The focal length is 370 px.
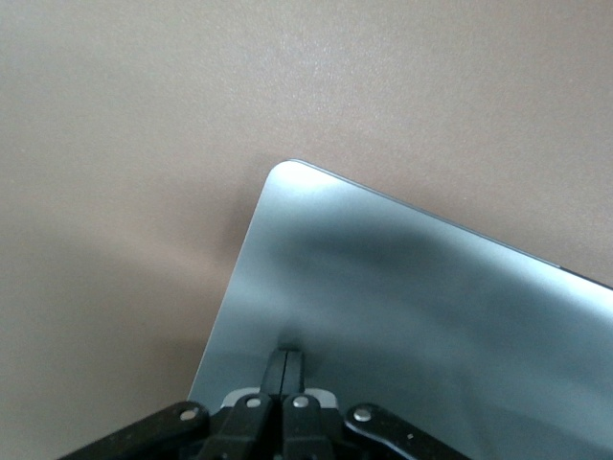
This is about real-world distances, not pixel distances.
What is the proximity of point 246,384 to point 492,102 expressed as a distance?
6.43 inches

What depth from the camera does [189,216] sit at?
16.6cm

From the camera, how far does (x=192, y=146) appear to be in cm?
16.0

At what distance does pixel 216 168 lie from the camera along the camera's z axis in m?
0.161

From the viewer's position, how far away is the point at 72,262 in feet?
0.574

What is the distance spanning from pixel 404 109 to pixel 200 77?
0.280 feet

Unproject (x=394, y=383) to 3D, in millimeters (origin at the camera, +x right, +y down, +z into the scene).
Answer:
(38, 68, 168)

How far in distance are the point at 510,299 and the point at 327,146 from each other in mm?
101

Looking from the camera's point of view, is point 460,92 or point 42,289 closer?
point 460,92

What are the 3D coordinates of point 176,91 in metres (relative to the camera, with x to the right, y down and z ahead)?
(-0.056, -0.060, 0.156)

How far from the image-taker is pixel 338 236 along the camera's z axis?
0.157 meters

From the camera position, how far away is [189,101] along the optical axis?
0.156 metres

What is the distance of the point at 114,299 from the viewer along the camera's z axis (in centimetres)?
17.7

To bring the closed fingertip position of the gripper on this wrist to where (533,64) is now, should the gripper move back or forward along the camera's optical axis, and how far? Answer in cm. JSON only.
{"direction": "back", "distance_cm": 2.1}

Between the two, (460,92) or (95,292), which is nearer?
(460,92)

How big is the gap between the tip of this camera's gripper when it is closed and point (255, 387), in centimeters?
2.0

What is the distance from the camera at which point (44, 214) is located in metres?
0.171

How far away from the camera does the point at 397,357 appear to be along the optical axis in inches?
6.51

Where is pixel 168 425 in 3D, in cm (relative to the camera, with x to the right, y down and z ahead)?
(-4.0, 5.4, 10.4)

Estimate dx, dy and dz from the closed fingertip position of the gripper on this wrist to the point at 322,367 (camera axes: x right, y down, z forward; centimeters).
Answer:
(1.6, -0.2, 0.5)

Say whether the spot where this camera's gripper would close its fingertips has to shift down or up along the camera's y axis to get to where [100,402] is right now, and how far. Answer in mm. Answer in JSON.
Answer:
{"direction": "down", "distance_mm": 25}

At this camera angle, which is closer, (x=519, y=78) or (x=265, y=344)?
(x=519, y=78)

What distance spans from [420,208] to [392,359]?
0.068m

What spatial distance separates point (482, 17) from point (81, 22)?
162mm

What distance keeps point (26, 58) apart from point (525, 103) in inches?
8.21
